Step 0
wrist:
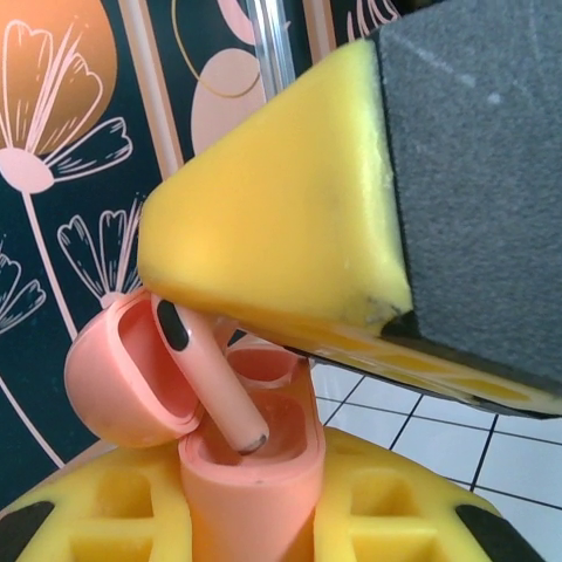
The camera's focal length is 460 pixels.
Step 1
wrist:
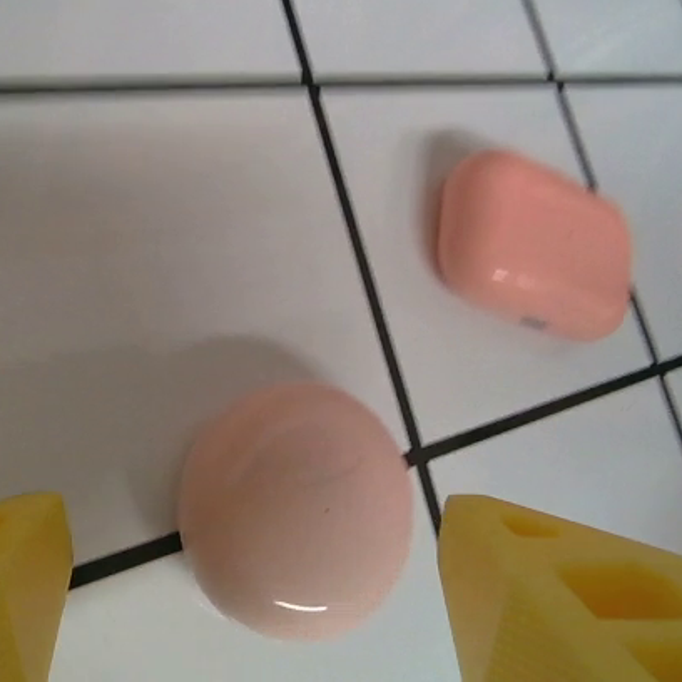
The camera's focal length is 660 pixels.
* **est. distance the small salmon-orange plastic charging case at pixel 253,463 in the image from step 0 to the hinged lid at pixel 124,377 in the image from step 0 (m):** 0.023
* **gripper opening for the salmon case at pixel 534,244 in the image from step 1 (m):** 0.057
